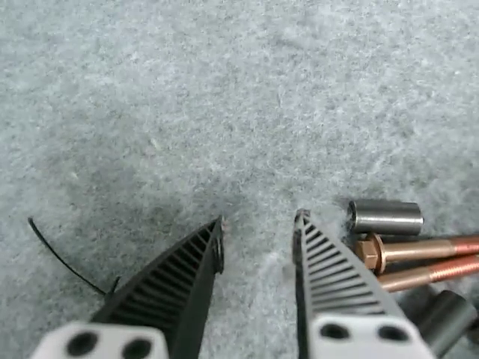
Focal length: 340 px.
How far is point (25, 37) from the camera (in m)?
0.265
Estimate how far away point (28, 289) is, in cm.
17.5
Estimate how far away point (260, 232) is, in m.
0.180
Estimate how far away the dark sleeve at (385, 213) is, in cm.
16.5
